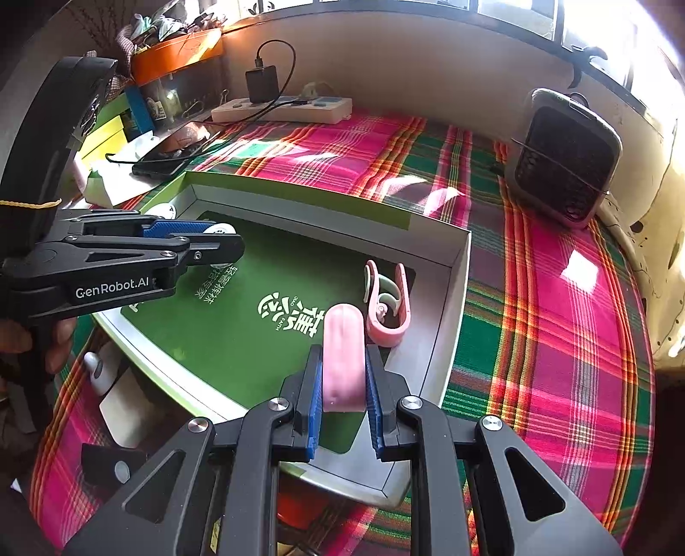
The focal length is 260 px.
Question: Compute the norm of the vector from point column 260, row 282 to the pink clip at column 343, row 364. Measure in centimetres. Roughly is fine. Digits only.
Answer: 9

Question: How much more distant from the viewpoint is point column 412, row 123 than point column 263, row 298 (centimetres)? Roughly is fine. Digits only.
Answer: 19

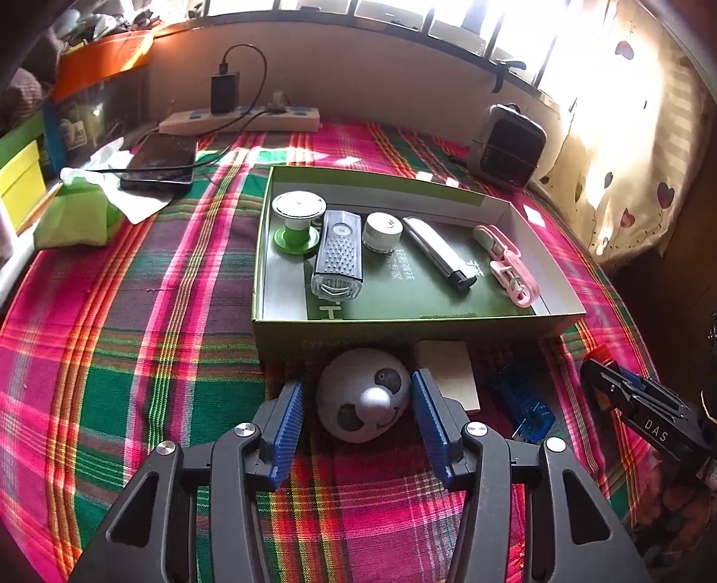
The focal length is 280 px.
Question: Compute the norm of the vector from the panda ball at column 364, row 395 to point column 344, row 161. Measure in centimetres. Roughly is fine. Digits only.
Answer: 27

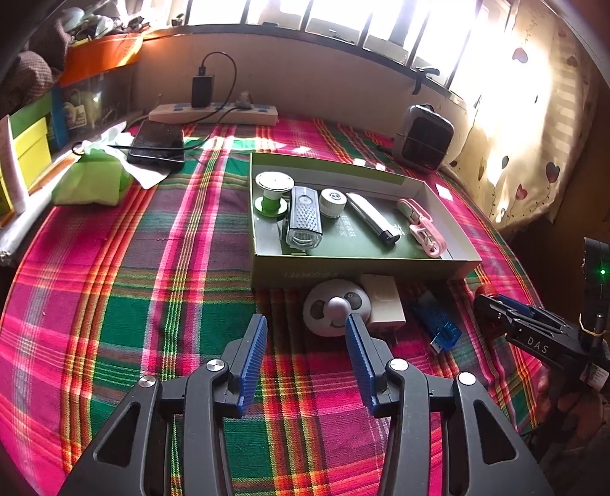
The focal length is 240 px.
Question: Compute the norm of the vector from the white lighter at column 371, row 217 to the small white cap at column 333, row 202. Measure in centimetres. Roughly is fine. Digits only.
Answer: 5

